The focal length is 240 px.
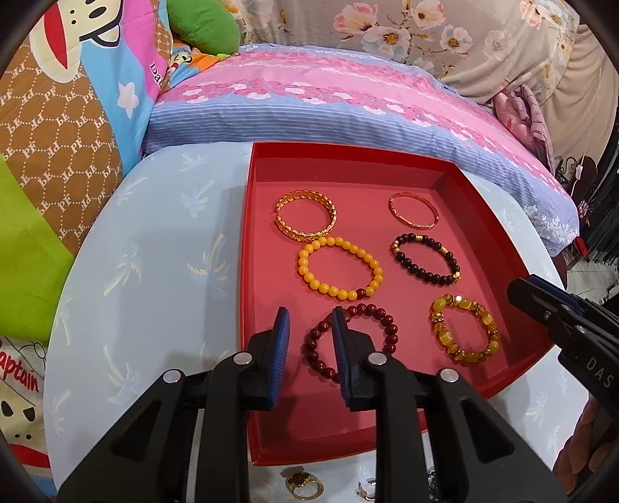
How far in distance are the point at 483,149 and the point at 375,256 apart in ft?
1.359

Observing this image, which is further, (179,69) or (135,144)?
(179,69)

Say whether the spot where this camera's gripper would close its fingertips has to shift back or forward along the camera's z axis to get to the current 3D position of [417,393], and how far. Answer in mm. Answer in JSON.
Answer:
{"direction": "back", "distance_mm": 68}

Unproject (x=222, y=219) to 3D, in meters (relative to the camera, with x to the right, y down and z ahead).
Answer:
(-0.081, -0.030, 0.210)

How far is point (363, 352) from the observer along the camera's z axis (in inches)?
3.30

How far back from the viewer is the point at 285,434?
0.375 feet

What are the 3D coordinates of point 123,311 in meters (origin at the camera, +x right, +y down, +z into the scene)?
(-0.148, 0.048, 0.143)

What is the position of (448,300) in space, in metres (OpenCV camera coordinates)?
(0.121, 0.042, 0.179)

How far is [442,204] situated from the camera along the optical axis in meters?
0.264

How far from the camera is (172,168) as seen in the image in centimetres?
25.0

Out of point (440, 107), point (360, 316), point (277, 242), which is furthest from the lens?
point (440, 107)

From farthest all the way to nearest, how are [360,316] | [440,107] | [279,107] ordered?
[440,107]
[279,107]
[360,316]

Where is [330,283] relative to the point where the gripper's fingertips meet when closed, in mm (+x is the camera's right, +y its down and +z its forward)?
(17, -10, 52)

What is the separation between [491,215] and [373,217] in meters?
0.132

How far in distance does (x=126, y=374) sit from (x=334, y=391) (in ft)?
0.489

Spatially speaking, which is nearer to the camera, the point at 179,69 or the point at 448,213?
the point at 448,213

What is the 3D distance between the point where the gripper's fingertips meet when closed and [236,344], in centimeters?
5.9

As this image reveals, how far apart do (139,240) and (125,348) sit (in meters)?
0.104

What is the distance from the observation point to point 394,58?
77.5 centimetres

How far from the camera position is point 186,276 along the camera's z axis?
0.171m

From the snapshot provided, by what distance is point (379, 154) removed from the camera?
0.231 m

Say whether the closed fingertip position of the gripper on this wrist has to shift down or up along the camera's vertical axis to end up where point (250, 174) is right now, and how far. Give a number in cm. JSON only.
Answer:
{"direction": "up", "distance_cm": 9.5}

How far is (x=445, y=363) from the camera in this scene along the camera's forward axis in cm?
14.9

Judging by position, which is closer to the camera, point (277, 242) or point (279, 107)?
point (277, 242)

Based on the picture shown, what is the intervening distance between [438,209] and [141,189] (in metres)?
0.360

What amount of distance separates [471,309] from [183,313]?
0.242 m

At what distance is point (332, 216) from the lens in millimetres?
220
